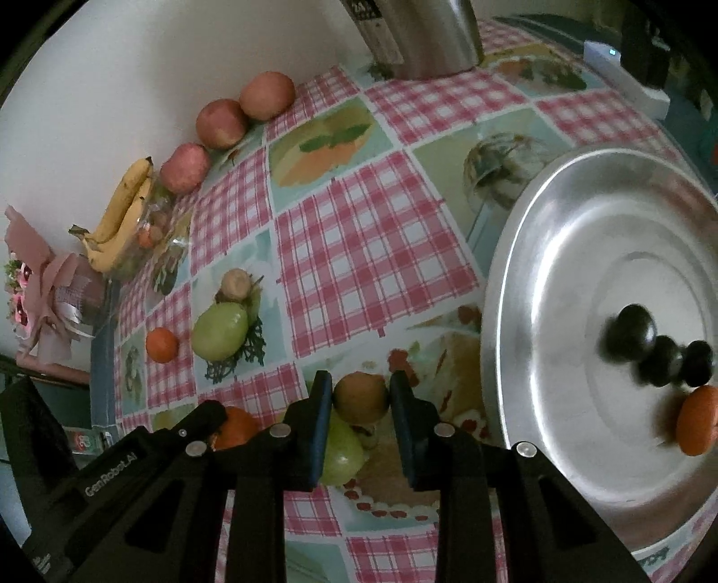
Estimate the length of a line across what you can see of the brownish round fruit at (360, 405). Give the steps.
Actual size ≈ 2.5 cm
Opposite edges: (359, 371), (362, 426)
Size in pixels = √((362 − 359)² + (426 − 371)²) = 55 px
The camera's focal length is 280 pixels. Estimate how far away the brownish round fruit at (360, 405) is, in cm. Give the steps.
Depth = focal length × actual size ÷ size in pixels = 280 × 2.5 ÷ 55 = 12.7 cm
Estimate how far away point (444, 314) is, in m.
0.142
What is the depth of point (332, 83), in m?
0.256
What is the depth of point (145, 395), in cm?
25.8
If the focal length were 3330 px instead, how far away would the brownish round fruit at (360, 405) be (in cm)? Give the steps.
Depth = focal length × actual size ÷ size in pixels = 3330 × 2.5 ÷ 55 = 151.4 cm
